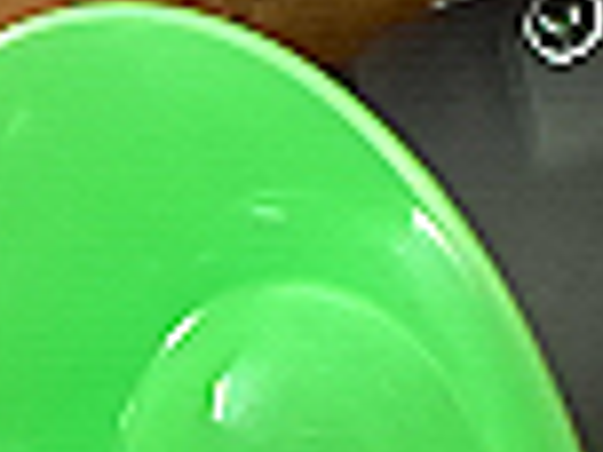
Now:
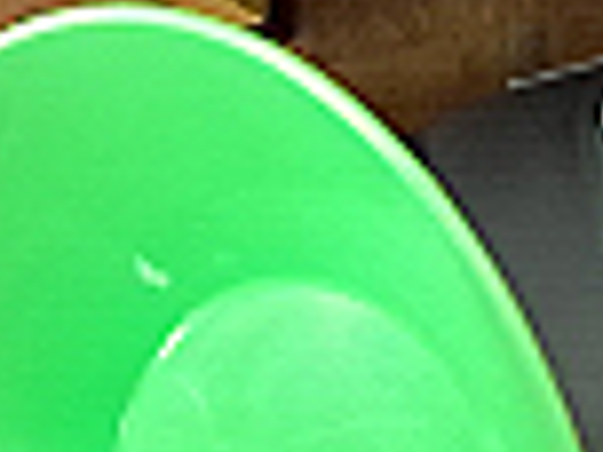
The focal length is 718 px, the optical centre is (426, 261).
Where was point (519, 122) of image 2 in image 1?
[444, 43]
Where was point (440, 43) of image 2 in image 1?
out of view
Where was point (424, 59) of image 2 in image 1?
out of view
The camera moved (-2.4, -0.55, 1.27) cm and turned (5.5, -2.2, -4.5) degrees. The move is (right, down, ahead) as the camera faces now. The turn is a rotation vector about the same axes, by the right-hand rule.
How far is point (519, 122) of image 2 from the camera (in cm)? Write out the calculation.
Match in image 1: (444, 43)
Lens distortion: small
Without the rotation = (444, 43) rotated by (-5.5, 2.2, 4.5) degrees = (485, 119)
Shift in x = 485 − 519 = -34 px
Pixels from centre = 485 − 426 = 59 px
Depth = (focal length × move right − pixels from centre × move ahead) / shift = (718 × (-2.4) − 59 × 1.27) / (-34) = (-1723.2 − 74.93) / (-34) = -1798.13 / (-34) = 52.9 cm
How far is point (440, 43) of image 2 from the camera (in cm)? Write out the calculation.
Match in image 1: out of view, so can't triangulate
Estimated depth ≈ 89.1 cm
